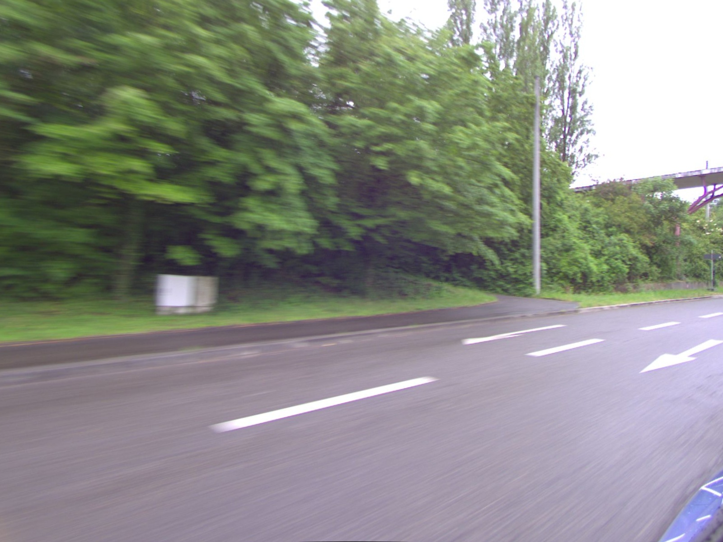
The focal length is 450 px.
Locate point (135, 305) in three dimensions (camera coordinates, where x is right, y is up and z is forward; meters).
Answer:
(-5.94, -0.87, 11.70)

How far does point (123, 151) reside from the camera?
10.1 meters

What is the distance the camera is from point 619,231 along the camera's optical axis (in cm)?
2751

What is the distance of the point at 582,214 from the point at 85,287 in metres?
27.4

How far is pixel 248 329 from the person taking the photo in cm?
983

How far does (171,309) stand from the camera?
1212cm

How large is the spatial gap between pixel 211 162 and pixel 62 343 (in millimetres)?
5181

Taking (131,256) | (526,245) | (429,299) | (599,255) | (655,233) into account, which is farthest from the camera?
(655,233)

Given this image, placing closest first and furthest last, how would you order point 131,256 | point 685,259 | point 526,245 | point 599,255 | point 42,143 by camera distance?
1. point 42,143
2. point 131,256
3. point 526,245
4. point 599,255
5. point 685,259

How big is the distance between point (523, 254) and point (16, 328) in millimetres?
22530

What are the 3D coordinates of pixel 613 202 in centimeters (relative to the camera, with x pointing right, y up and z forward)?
(1548, 406, 2772)

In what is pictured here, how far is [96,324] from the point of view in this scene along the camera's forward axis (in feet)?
31.1

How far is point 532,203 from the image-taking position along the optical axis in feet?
83.4

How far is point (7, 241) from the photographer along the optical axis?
10852 mm

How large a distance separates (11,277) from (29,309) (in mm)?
780

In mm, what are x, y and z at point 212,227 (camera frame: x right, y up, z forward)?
(-3788, 1065, 11344)

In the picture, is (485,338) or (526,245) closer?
(485,338)

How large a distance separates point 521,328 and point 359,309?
4.63 metres

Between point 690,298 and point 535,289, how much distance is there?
30.6 ft

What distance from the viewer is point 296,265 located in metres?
17.8

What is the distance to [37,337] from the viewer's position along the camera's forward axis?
812 cm

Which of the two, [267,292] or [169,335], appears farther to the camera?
[267,292]

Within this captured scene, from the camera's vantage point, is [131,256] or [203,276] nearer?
[203,276]
